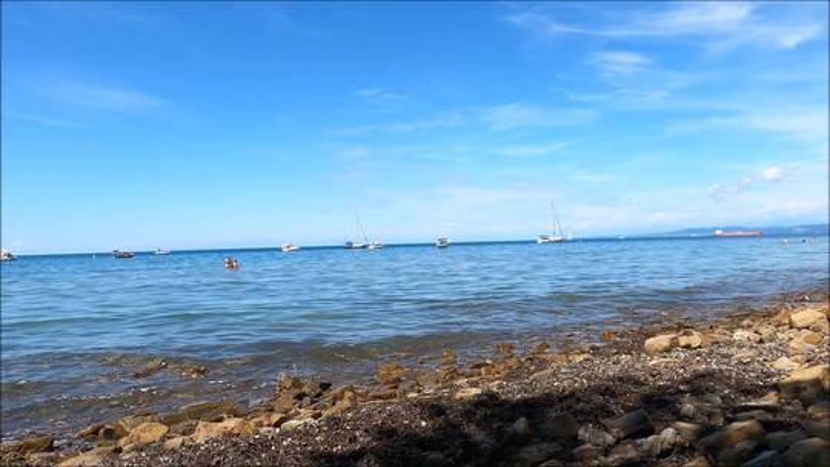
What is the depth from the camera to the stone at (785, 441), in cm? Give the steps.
Opposite edges: (765, 442), (806, 437)
Real span across the line of sight ≈ 34.3 cm
Apparent span = √((806 − 765)² + (442 − 437)²) = 41 px
Focal length ≈ 670 px
Depth = focal length × real span / apparent span = 670 × 34.3 / 41 = 560.5 cm
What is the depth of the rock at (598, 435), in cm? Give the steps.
Opposite edges: (579, 427), (612, 444)
Real span across the line of sight ≈ 36.4 cm
Apparent span = √((612 − 579)² + (444 − 427)²) = 37 px
Depth = focal length × real span / apparent span = 670 × 36.4 / 37 = 659.1 cm
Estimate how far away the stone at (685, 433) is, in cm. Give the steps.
Opposite edges: (671, 425), (703, 430)
Real span across the line of sight ≈ 30.4 cm
Apparent span = √((703 − 671)² + (430 − 425)²) = 32 px
Depth = focal length × real span / apparent span = 670 × 30.4 / 32 = 636.5 cm
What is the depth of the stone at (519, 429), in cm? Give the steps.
Opposite edges: (522, 416), (522, 441)
Real span across the line of sight ≈ 26.5 cm
Apparent span = 441 − 416 = 25 px
Depth = focal length × real span / apparent span = 670 × 26.5 / 25 = 710.2 cm
